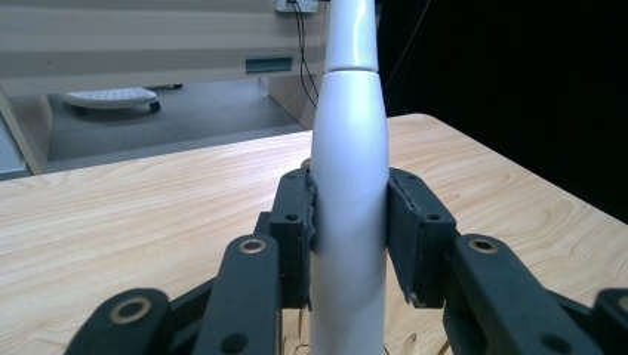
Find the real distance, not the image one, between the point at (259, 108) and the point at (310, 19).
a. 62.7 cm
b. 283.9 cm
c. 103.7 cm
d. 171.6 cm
a
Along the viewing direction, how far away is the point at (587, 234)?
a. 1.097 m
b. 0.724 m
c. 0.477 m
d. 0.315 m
d
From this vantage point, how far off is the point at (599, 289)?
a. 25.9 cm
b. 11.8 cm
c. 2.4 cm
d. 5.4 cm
a
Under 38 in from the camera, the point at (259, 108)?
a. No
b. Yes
a
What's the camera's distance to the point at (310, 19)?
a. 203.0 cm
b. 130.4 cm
b
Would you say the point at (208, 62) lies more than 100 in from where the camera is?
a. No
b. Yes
a
